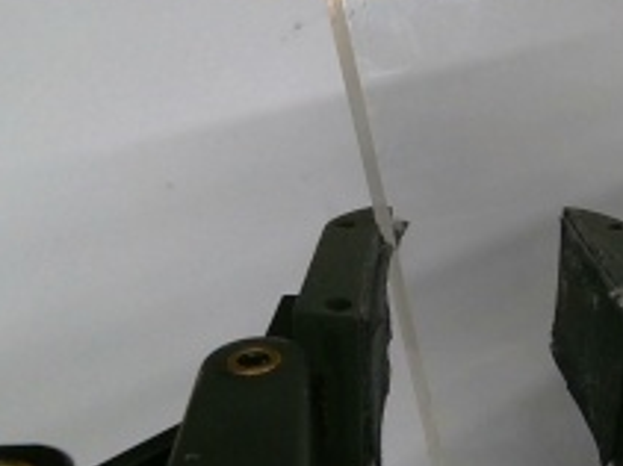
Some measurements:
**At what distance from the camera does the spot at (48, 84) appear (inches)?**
10.9 in.

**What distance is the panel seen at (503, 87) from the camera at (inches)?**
Close to 4.6 in.

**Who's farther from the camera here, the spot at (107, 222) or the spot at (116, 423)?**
The spot at (107, 222) is further away.

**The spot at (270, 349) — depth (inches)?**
Depth: 3.0 in.

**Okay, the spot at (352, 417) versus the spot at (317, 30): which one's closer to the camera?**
Going with the spot at (352, 417).

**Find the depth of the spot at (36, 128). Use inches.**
Its depth is about 10.5 in.

